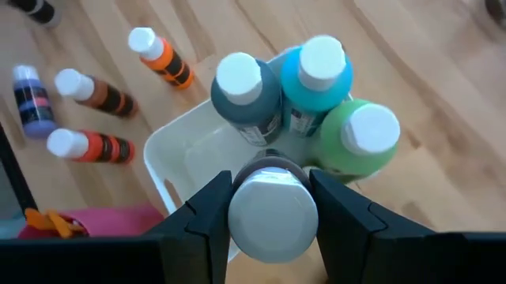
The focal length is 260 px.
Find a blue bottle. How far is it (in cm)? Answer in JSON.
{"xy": [317, 71], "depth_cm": 14.8}
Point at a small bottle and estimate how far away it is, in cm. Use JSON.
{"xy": [93, 94], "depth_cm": 26.8}
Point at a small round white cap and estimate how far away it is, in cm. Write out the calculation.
Location: (238, 70)
Opposite edges: (222, 90), (258, 66)
Apparent span = sqrt((258 - 222)**2 + (90 - 66)**2) = 43 px
Real span ~ 2.6 cm
Depth = focal length * real span / apparent span = 260 * 2.6 / 43 = 15.7 cm
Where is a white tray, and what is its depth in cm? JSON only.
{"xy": [198, 147], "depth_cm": 32.0}
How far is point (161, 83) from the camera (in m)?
0.343
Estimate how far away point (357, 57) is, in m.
0.315
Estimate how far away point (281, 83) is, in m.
0.179
